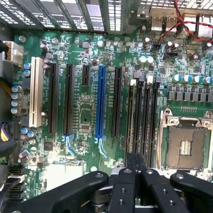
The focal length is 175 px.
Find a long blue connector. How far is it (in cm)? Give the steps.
Pixel: (101, 102)
Opposite edges: (98, 139), (102, 66)
Size in pixels = √((102 − 98)² + (139 − 66)²) = 73 px
True size ≈ 9.2 cm
Distance = focal length × true size ÷ size in pixels = 175 × 9.2 ÷ 73 = 22.1 cm
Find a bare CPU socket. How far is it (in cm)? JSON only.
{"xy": [187, 146], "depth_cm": 23.2}
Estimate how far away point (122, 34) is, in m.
0.223
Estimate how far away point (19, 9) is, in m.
0.172
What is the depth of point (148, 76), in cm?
20.9
